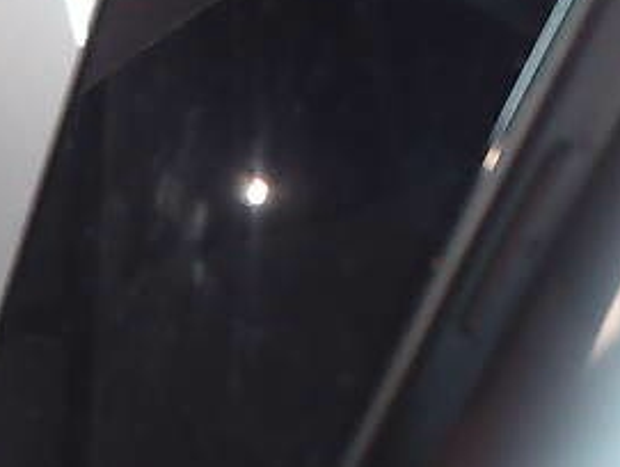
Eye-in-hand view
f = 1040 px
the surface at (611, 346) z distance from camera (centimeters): 10.1
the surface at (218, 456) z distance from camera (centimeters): 10.4
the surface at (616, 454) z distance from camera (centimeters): 10.3
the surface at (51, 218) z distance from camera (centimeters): 13.0
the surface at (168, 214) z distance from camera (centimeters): 11.1
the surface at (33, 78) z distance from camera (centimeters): 18.3
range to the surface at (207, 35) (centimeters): 10.6
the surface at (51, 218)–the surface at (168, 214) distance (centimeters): 2.6
